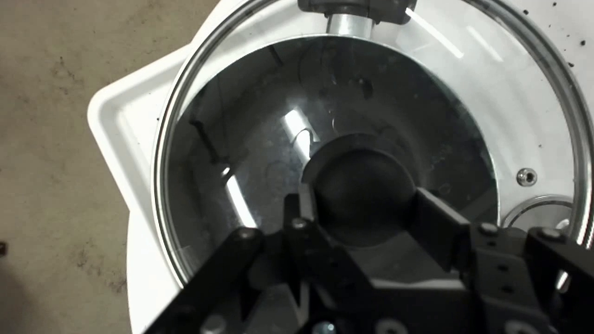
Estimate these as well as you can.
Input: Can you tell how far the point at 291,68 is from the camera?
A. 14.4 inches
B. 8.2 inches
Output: B
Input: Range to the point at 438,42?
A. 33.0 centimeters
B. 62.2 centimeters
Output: A
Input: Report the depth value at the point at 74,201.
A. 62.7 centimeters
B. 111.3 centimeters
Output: B
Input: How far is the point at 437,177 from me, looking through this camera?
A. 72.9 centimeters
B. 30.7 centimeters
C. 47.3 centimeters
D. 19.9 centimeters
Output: D
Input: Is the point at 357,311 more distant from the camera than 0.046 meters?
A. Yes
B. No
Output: A
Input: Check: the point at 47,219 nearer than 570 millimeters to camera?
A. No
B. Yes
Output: A
